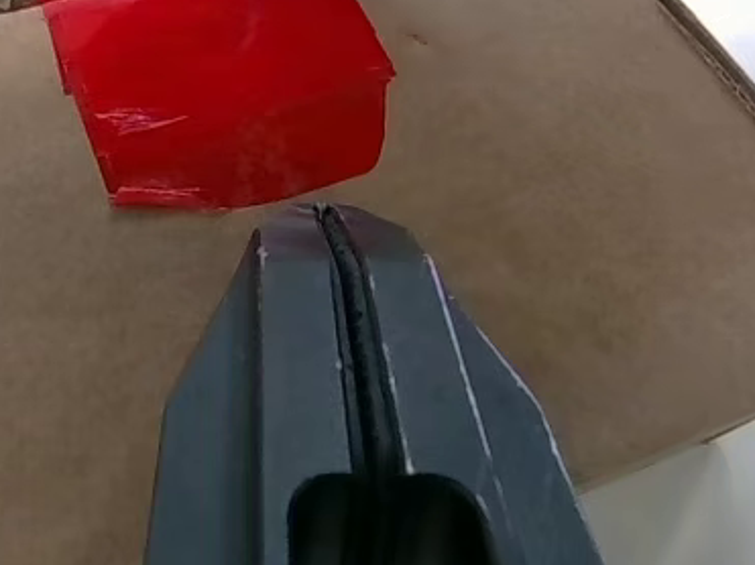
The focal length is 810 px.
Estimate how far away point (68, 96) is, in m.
0.12
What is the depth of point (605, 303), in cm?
10.6
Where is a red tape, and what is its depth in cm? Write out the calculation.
Pixel: (226, 84)
Opposite edges: (80, 110), (374, 37)
Size in the image = sqrt((374 - 80)**2 + (110 - 37)**2) = 303 px
Real size ~ 4.7 cm
Depth = focal length * real size / size in the image = 810 * 4.7 / 303 = 12.6 cm
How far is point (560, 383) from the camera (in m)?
0.10
